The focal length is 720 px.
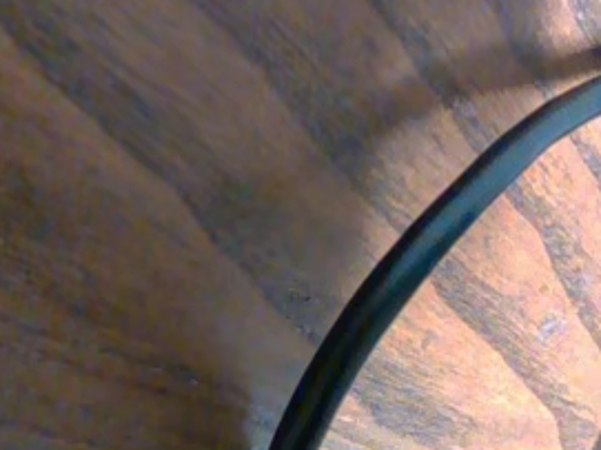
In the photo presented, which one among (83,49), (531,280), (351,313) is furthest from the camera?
(531,280)

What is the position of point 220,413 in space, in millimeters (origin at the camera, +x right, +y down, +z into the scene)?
(-10, 23, 87)

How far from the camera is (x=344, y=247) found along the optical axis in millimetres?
88

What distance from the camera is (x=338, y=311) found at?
0.301 ft

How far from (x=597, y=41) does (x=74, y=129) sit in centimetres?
7.1

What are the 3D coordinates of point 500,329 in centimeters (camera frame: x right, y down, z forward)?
(3.1, 1.7, 11.5)

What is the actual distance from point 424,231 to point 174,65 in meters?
0.04

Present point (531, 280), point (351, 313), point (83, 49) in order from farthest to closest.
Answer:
point (531, 280), point (351, 313), point (83, 49)

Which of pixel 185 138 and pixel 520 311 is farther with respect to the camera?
pixel 520 311

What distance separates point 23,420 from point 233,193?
0.03 m

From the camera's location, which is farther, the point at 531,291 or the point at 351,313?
the point at 531,291

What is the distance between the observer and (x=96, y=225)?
0.07 meters

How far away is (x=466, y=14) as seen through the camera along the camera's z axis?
8.4 centimetres

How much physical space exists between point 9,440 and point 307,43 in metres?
0.05

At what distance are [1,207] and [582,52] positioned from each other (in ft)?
0.25

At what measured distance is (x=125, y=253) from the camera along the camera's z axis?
0.07 meters

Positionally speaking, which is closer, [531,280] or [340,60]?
[340,60]

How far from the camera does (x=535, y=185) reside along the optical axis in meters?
0.10

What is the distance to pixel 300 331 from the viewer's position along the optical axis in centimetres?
9.0

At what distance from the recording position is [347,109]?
7.9 centimetres

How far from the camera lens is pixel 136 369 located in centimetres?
7.7

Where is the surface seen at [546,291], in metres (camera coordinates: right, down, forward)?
(0.040, 0.011, 0.119)

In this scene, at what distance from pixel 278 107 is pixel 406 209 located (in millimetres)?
25
